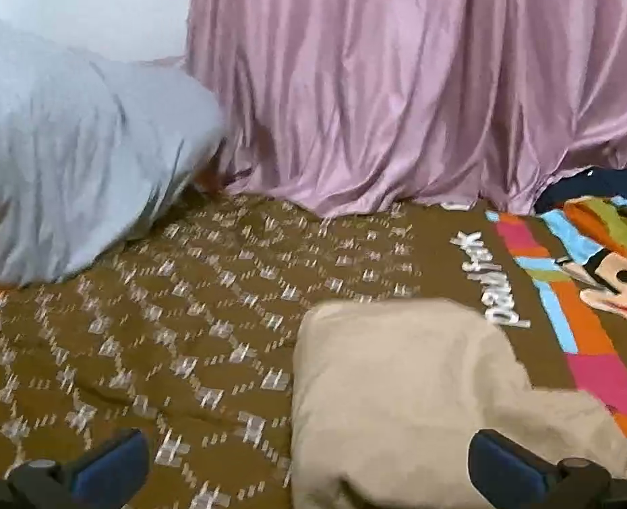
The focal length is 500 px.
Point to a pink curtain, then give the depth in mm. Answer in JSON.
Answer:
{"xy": [453, 21], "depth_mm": 1257}

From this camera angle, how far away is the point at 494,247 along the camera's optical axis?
1.020m

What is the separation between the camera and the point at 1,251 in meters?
0.694

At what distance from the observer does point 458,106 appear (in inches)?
54.79

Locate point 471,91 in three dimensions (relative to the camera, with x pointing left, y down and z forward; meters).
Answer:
(-0.459, -0.487, 1.369)

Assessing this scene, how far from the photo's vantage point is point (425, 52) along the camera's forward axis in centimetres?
127.1

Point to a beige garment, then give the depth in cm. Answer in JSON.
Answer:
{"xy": [412, 418], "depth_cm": 35.6}

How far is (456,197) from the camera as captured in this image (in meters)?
1.402

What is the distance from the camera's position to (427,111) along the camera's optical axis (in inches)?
51.45

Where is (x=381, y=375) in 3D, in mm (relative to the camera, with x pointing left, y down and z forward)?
(-55, 97, 394)

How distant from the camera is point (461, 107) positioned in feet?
4.582

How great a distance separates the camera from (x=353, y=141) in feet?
4.078

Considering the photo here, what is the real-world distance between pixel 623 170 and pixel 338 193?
3.243ft

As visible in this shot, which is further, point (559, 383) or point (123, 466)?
point (559, 383)

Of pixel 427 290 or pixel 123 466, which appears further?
pixel 427 290

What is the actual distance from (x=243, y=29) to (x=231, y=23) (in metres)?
0.057

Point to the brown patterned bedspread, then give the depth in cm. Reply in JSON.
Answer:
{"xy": [102, 358], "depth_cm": 54.8}

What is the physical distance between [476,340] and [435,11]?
43.01 inches

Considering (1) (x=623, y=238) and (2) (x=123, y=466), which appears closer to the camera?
(2) (x=123, y=466)

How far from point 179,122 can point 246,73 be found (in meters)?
0.425
